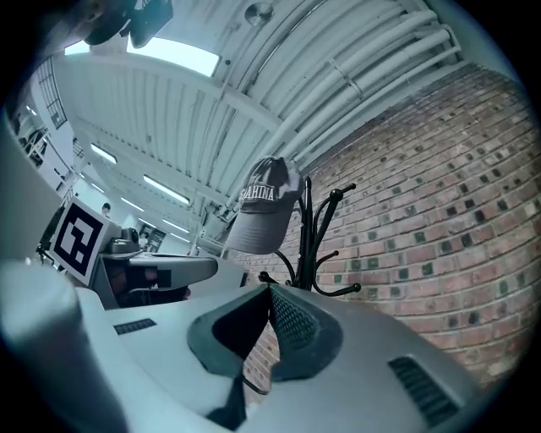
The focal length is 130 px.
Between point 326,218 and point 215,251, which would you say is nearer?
point 326,218

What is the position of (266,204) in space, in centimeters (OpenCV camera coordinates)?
(-0.9, -2.9, 24.6)

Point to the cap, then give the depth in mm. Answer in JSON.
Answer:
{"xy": [263, 212], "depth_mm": 248}

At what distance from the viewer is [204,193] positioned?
238.8 cm

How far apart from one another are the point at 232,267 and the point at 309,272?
1.05 m

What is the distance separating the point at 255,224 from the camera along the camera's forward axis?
0.24 metres

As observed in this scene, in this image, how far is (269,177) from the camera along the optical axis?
0.890ft

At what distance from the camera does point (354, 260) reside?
0.49 meters

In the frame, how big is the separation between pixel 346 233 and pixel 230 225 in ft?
9.49

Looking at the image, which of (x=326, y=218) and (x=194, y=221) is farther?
(x=194, y=221)

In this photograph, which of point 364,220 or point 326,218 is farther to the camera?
point 364,220

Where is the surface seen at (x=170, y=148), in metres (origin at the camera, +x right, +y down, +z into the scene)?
(-1.721, -1.204, 1.679)

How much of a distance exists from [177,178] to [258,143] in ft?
5.88

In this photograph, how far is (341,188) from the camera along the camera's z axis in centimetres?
74.1

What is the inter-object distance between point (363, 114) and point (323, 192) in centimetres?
78.8

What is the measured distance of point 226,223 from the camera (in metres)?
2.96

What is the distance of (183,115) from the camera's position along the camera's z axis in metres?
1.21

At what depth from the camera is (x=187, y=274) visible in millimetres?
123
